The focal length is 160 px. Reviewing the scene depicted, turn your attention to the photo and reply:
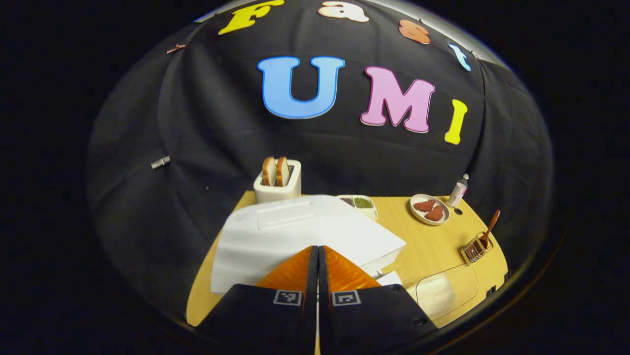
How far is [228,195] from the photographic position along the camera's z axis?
2.349 feet

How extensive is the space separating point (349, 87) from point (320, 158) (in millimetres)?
351

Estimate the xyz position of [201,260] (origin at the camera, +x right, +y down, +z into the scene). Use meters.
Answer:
(-0.725, 0.576, 0.677)

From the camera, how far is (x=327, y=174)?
2.265 ft

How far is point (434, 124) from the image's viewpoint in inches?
21.78

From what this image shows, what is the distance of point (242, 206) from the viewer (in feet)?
1.92

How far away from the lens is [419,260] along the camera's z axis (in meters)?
0.34

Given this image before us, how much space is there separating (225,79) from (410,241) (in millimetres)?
957

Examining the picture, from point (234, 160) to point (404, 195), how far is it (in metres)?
0.88

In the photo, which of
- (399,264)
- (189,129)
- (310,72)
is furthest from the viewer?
(189,129)

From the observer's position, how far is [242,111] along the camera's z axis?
1.674ft

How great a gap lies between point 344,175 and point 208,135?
0.64 meters

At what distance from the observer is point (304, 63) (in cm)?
42.5

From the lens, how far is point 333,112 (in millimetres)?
542

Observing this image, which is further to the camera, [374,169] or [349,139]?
[374,169]

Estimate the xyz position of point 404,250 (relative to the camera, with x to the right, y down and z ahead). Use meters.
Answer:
(0.283, 0.252, 0.396)

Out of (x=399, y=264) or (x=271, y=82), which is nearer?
(x=399, y=264)
